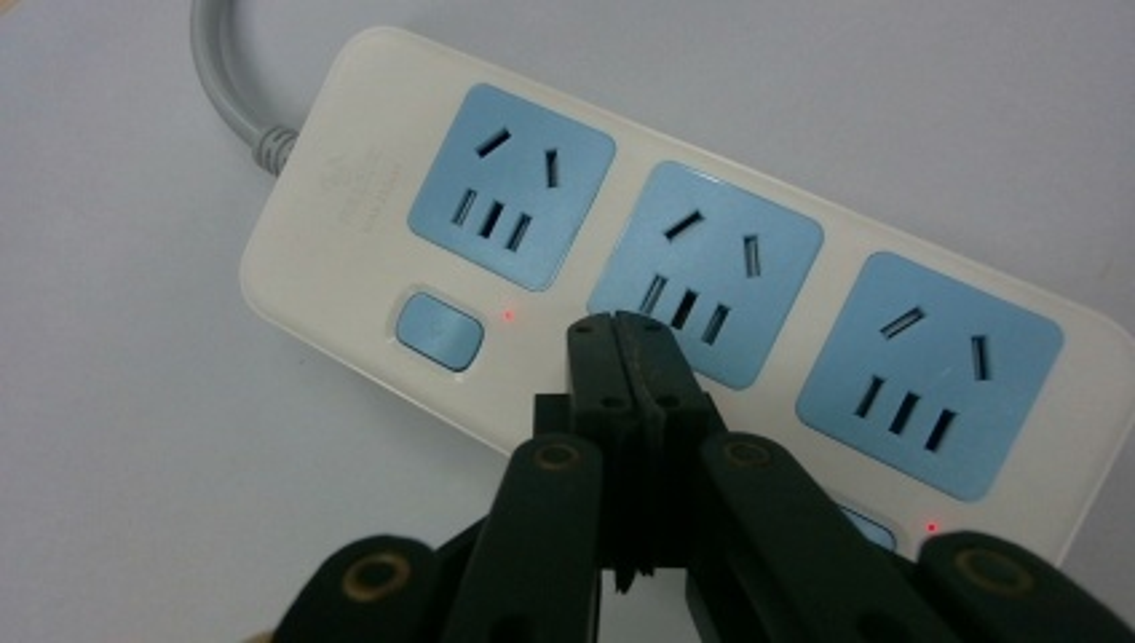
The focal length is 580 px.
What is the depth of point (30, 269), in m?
0.173
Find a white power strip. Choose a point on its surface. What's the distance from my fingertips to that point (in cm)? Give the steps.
Where the fingertips would meet: at (620, 355), depth ≈ 11.2 cm
White power strip: at (670, 269), depth ≈ 10.9 cm
Forward = object depth - fingertip depth = 10.9 - 11.2 = -0.3 cm
Right of the fingertips ≈ 0.9 cm
Down from the fingertips ≈ -1.6 cm
Straight-line distance = √(forward² + right² + down²) = √((-0.3)² + 0.9² + (-1.6)²) = 1.9 cm
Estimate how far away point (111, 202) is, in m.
0.170
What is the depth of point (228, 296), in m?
0.160
